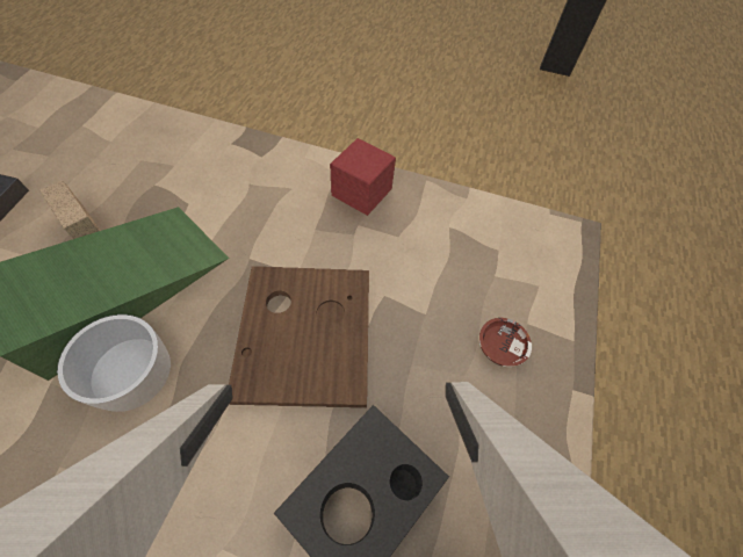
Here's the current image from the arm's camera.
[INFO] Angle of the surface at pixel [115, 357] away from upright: 90 degrees
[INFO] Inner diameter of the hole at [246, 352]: 1.0 cm
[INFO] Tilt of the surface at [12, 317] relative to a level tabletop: 18 degrees
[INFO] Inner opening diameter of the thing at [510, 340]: 4.6 cm
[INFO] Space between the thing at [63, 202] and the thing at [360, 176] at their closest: 26.3 cm
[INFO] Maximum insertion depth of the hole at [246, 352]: 0.4 cm
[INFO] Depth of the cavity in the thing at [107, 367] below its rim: 4.0 cm
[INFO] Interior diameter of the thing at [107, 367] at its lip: 7.3 cm
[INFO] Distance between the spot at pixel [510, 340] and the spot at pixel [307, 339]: 21.0 cm
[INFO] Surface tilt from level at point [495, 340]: 0 degrees
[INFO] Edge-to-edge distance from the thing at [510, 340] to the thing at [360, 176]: 19.2 cm
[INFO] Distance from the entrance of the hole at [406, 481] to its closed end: 3.4 cm
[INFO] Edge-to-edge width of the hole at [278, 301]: 2.6 cm
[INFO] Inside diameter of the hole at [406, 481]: 2.5 cm
